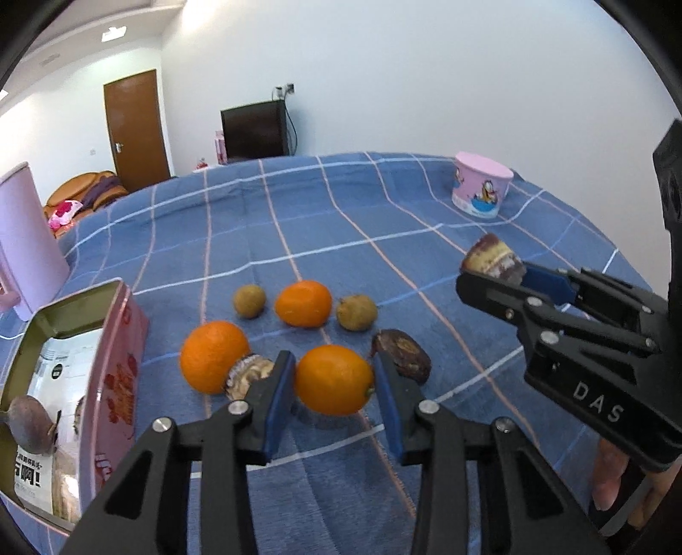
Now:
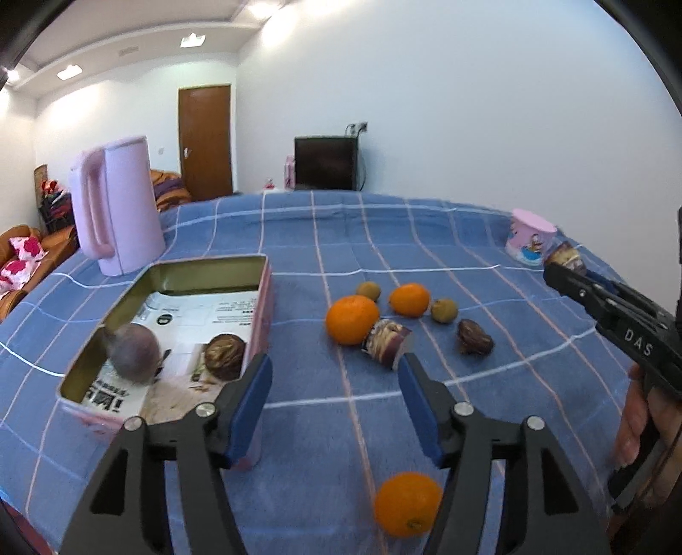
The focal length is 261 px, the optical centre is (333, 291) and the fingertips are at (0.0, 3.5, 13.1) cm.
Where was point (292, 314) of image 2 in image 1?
[162, 347]
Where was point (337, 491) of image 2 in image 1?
out of view
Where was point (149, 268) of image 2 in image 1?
[34, 316]
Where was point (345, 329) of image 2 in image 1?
[199, 376]
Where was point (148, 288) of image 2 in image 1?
[40, 337]
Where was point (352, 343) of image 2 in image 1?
[213, 392]
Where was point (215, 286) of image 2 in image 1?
[96, 319]
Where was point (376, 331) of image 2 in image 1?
[232, 383]
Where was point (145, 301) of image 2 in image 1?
[41, 352]
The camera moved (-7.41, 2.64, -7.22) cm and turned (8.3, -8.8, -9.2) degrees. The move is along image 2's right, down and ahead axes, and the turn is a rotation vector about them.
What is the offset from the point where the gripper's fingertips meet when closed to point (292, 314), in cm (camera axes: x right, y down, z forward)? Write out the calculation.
Match in image 1: (162, 347)
Lens distortion: too large to triangulate
Estimated depth: about 25.4 cm
Right of the camera = (x - centre x) * depth / focal length = (292 - 333) * 25.4 / 261 = -4.0 cm
Down from the camera = (y - centre y) * depth / focal length = (314 - 291) * 25.4 / 261 = 2.2 cm
Offset = (right, down, depth) - fingertips = (-4.0, 2.2, 25.4) - (0.0, 3.5, 13.1) = (-4.0, -1.3, 12.3) cm
If I closed now, would that point be between the fingertips? no
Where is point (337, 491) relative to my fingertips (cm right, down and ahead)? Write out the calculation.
Match in image 1: out of view, so can't triangulate
Estimated depth: about 11.5 cm
Right of the camera: about 0.2 cm
Down from the camera: about 11.2 cm
Offset = (right, down, depth) - fingertips = (0.2, 11.2, 11.5) - (0.0, 3.5, 13.1) = (0.2, 7.7, -1.6) cm
If I closed now, would that point be between the fingertips? no
